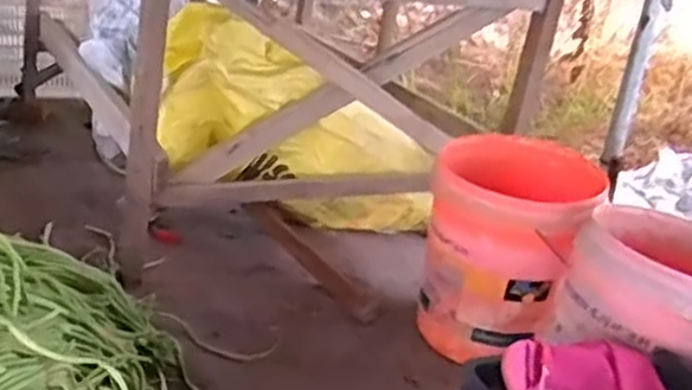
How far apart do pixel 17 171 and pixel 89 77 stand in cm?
41.1

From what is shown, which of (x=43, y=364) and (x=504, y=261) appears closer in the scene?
(x=43, y=364)

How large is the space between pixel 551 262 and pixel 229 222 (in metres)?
0.851

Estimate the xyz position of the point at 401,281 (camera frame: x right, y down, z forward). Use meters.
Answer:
(0.126, 0.200, 1.831)

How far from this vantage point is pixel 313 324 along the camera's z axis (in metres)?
1.569

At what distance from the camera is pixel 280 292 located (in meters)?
1.663

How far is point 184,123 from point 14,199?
62.3cm

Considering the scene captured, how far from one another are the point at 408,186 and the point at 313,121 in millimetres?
379

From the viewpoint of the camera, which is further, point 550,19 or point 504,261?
point 550,19

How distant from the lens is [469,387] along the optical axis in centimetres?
103.4

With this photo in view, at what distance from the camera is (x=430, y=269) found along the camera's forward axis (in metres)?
1.579

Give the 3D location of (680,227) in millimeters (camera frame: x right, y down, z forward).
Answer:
(595, 59, 1474)

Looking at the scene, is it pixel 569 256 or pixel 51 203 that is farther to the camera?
pixel 51 203

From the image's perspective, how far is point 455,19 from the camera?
71.28 inches

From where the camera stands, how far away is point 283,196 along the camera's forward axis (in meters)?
1.821

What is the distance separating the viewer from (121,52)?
183.4 centimetres

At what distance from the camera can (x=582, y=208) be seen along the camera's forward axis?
143.4cm

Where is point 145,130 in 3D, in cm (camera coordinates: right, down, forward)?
(-39.0, -12.5, 150.1)

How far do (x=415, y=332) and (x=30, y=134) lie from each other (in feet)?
4.993

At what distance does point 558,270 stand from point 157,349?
0.730 m

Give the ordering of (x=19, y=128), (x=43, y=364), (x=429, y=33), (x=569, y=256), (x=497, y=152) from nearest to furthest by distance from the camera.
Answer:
(x=43, y=364) → (x=569, y=256) → (x=497, y=152) → (x=429, y=33) → (x=19, y=128)

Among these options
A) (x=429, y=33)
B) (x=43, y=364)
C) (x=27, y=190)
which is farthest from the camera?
(x=27, y=190)

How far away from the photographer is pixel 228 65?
162.7cm
